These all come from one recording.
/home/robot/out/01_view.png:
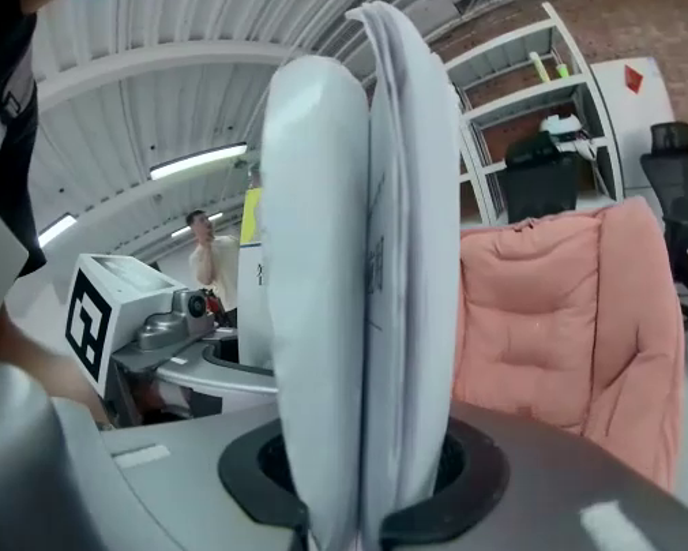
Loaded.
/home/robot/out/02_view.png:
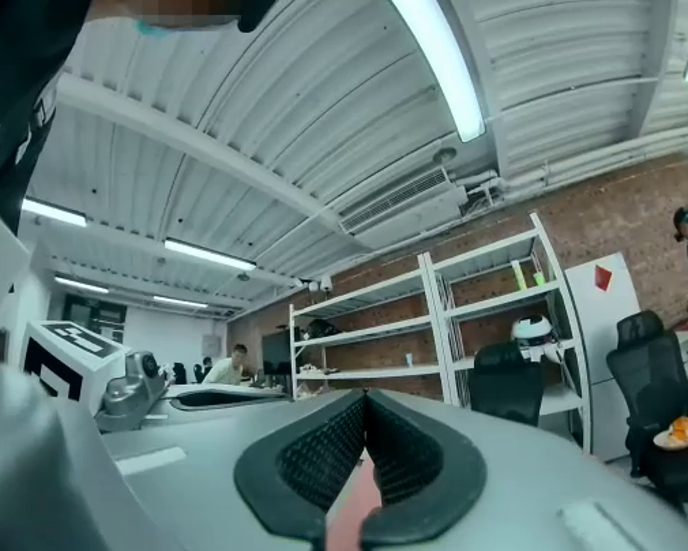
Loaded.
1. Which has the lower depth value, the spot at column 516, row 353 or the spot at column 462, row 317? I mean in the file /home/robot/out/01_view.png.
the spot at column 516, row 353
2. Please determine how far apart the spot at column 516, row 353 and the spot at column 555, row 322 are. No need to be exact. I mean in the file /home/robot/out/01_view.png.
0.12 metres
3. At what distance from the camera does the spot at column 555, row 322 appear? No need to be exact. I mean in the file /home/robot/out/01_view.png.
0.34 metres
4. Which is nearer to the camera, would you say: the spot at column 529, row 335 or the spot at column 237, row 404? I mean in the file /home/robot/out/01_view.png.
the spot at column 237, row 404
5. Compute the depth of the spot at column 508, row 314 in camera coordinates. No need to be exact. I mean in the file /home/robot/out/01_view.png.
0.44 metres
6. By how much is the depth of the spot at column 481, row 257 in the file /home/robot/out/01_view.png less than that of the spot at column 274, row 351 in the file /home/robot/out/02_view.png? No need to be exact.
2.89 metres
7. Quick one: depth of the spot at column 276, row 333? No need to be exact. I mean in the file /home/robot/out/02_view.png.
3.41 metres
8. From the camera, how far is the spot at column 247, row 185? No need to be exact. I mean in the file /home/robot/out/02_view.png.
2.01 metres
